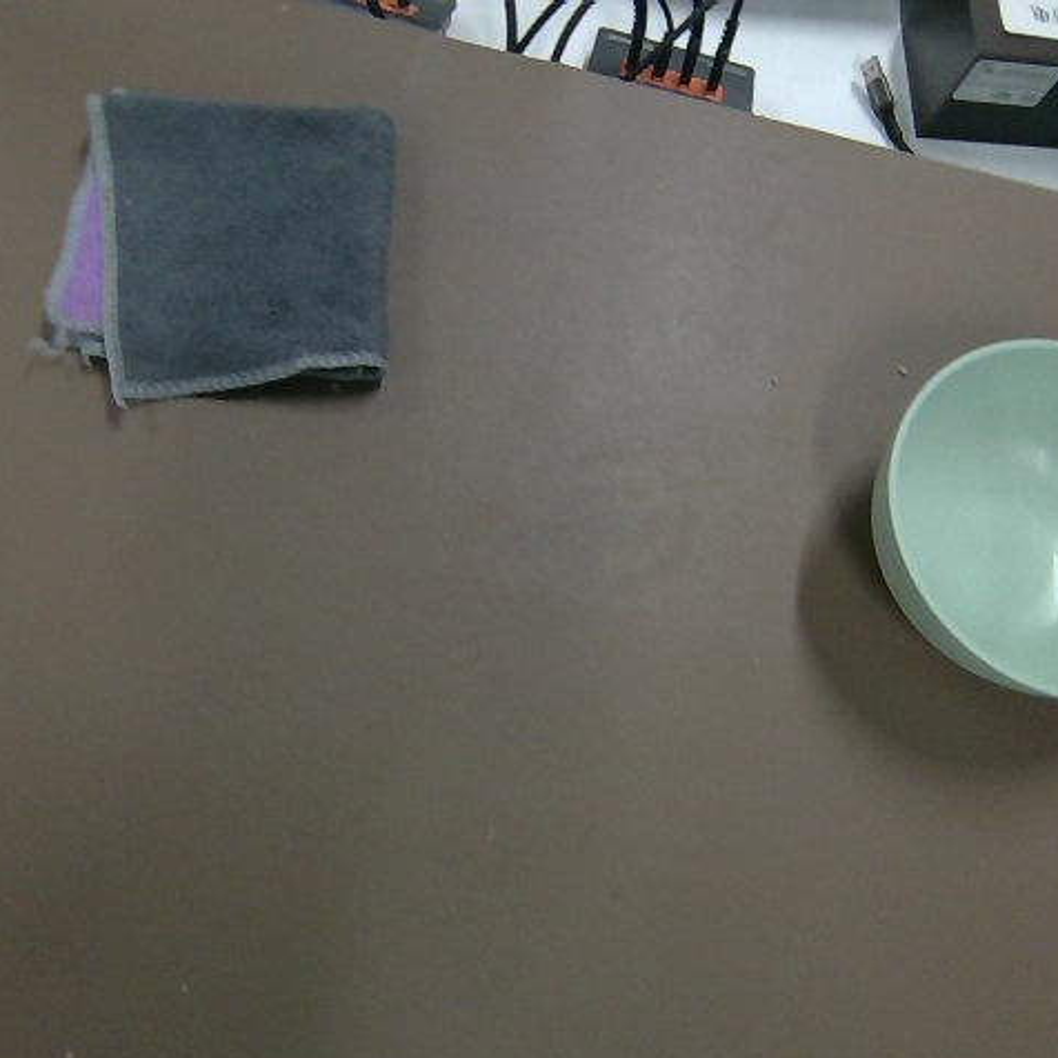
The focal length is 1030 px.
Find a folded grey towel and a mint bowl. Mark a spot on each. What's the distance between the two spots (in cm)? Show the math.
Folded grey towel: at (236, 247), depth ~ 40.9 cm
Mint bowl: at (1054, 514), depth ~ 40.3 cm
Difference across the image ~ 34.0 cm
Depth difference = 40.9 - 40.3 = 0.6 cm
Total distance = sqrt(difference across the image**2 + depth difference**2) = sqrt(34.0**2 + 0.6**2) = 34.0 cm
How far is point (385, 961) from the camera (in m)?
0.35
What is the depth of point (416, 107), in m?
0.45
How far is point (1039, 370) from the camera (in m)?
0.38
